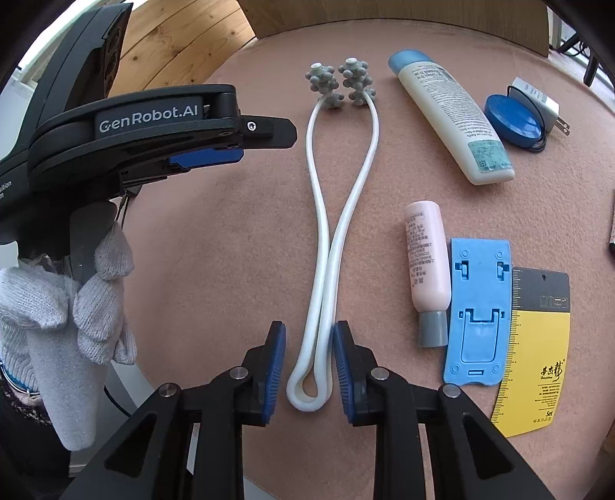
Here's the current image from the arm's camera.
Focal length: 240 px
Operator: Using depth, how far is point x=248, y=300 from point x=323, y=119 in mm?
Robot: Approx. 157 millimetres.
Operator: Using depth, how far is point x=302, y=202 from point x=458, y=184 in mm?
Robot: Approx. 104 millimetres.
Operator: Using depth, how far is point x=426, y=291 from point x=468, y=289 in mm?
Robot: Approx. 26 millimetres.
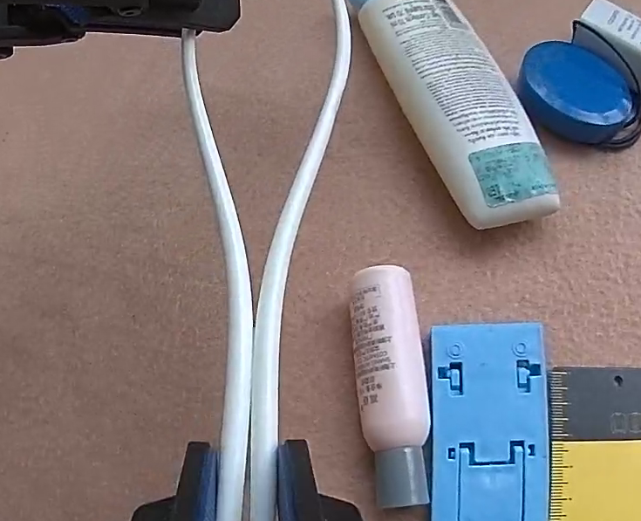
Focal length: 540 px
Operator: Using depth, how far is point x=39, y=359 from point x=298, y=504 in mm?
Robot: Approx. 147 millimetres.
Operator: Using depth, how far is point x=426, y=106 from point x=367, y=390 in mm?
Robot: Approx. 103 millimetres.
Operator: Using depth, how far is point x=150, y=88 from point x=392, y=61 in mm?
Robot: Approx. 121 millimetres.
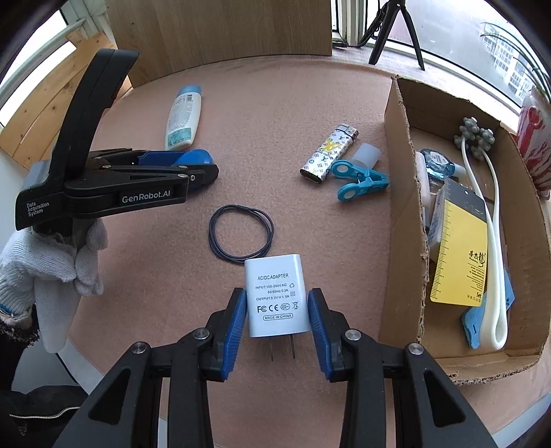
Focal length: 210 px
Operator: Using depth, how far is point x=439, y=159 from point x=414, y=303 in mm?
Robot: Approx. 150 millimetres.
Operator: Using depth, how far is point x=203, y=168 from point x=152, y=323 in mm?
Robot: Approx. 149 millimetres.
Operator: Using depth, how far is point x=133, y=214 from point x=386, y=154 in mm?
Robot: Approx. 287 millimetres.
